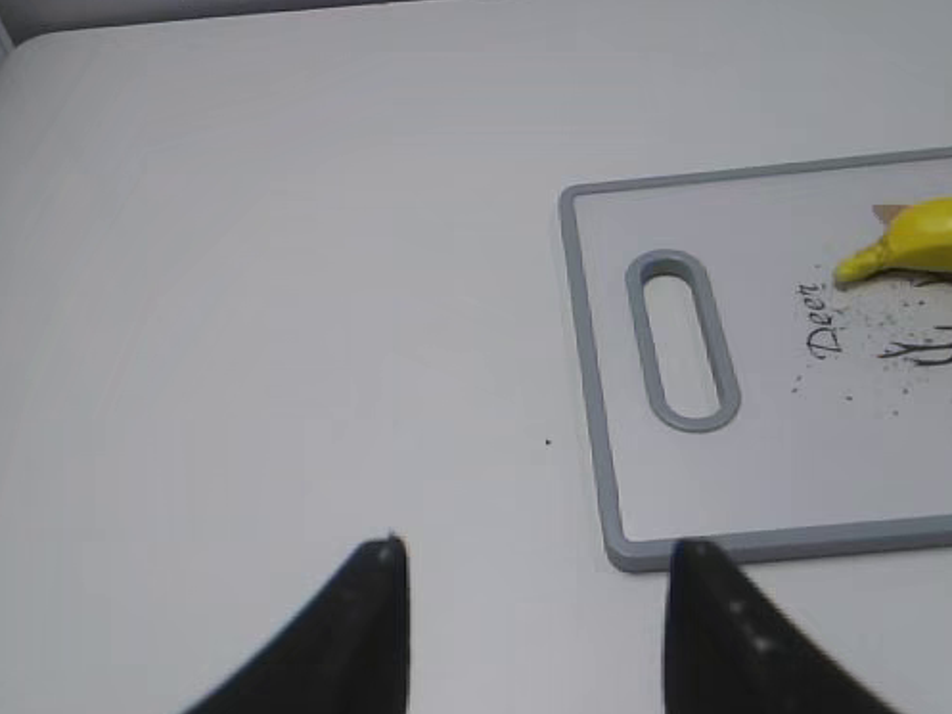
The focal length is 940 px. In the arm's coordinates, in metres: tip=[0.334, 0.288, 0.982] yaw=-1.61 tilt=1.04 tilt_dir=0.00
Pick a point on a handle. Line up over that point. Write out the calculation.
Handle: at (679, 265)
Going straight down, the gripper lands: below the picture
Gap right in the picture ≈ 0.062 m
Gap up in the picture ≈ 0.285 m
Picture right, in the arm's axes = (cos(yaw), sin(yaw)) = (cos(-1.61), sin(-1.61)) = (-0.039, -0.999)
Picture up, in the arm's axes = (-sin(yaw), cos(yaw)) = (0.999, -0.039)
Move = gap right × picture right + gap up × picture up = 0.062 × (-0.039, -0.999) + 0.285 × (0.999, -0.039) = (0.282, -0.073) m
Target = tip + move = (0.334, 0.288) + (0.282, -0.073) = (0.616, 0.215) m
Distance to move = √(0.282² + (-0.073)²) = 0.291 m
Lined up before moving (within 0.02 m)? 0.291 ≥ 0.02, so no
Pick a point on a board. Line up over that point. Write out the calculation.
Board: at (849, 441)
Going straight down, the gripper lands: below the picture
Gap right in the picture ≈ 0.122 m
Gap up in the picture ≈ 0.174 m
Picture right, in the arm's axes = (cos(yaw), sin(yaw)) = (cos(-1.61), sin(-1.61)) = (-0.039, -0.999)
Picture up, in the arm's axes = (-sin(yaw), cos(yaw)) = (0.999, -0.039)
Move = gap right × picture right + gap up × picture up = 0.122 × (-0.039, -0.999) + 0.174 × (0.999, -0.039) = (0.169, -0.129) m
Target = tip + move = (0.334, 0.288) + (0.169, -0.129) = (0.503, 0.159) m
Distance to move = √(0.169² + (-0.129)²) = 0.213 m
Lined up before moving (within 0.02 m)? 0.213 ≥ 0.02, so no
